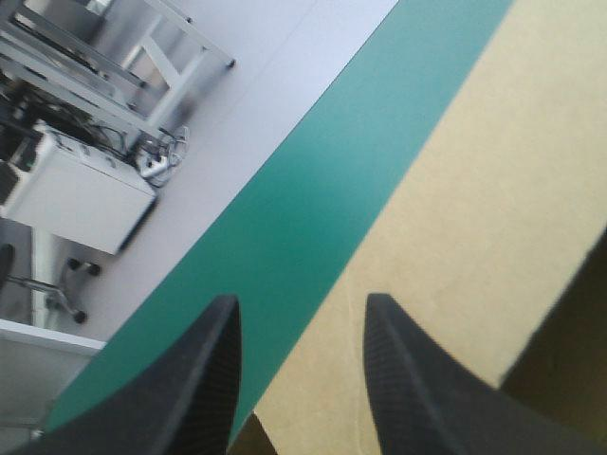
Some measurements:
Does the camera see point (106,299) at a greater distance than point (423,423)? -> yes
How far apart, point to point, are point (106,299) and point (423,423) (millimeters)? Use a full sentence. -> In the real scene, point (106,299) and point (423,423) are separated by 1694 millimetres, point to point.
Quick one: point (122,155) nearer the lens than point (377,415)? -> no
Give me the range from the camera to point (98,185). (Unit: millimeters) Use a full sentence. -> The estimated depth of point (98,185) from the camera is 1639 millimetres.
What depth would a depth sensor at the camera report for point (422,426) (millimeters)? Use a full sentence. -> In this image, the depth of point (422,426) is roughly 70 millimetres.
Say the depth of point (472,437). (Unit: millimeters) Use a full sentence. -> The range from the camera to point (472,437) is 61 millimetres.
How far is point (98,185) away from point (122,155) (millimeters)? Use a full sentence. -> In the real scene, point (98,185) and point (122,155) are separated by 411 millimetres, point to point.
